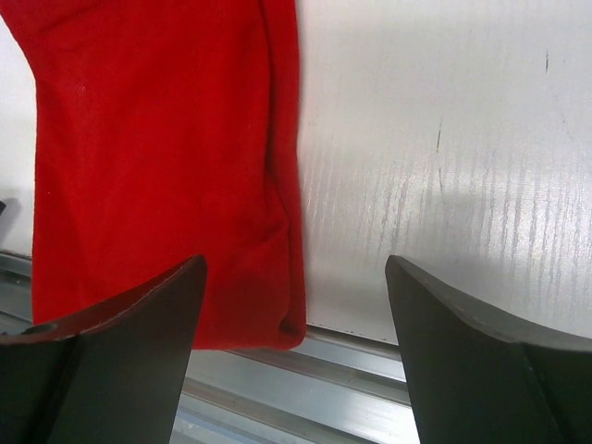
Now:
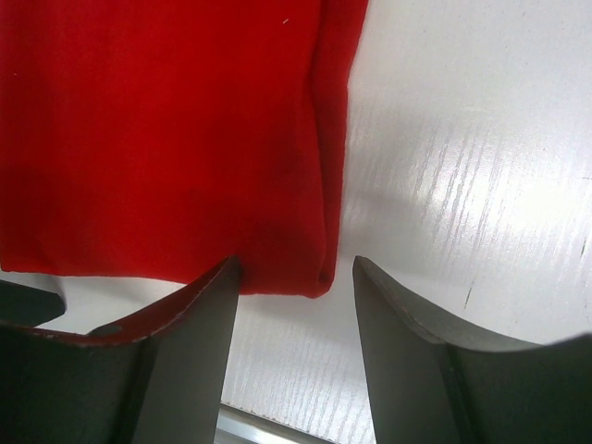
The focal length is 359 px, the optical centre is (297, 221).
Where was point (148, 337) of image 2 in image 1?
on the gripper
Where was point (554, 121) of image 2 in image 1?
out of view
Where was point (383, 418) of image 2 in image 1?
on the gripper
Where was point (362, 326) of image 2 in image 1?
on the gripper
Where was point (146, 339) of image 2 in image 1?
on the gripper
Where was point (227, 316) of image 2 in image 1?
on the gripper
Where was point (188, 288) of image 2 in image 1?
on the gripper
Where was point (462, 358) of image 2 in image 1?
on the gripper
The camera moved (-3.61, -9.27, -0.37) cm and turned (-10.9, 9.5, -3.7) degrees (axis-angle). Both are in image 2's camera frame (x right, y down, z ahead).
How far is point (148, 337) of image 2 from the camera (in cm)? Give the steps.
In image 1: it moves with the camera, so can't triangulate
Depth by eye ≈ 6.6 cm
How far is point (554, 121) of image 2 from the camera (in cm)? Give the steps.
In image 1: out of view, so can't triangulate
Depth by eye ≈ 14.0 cm
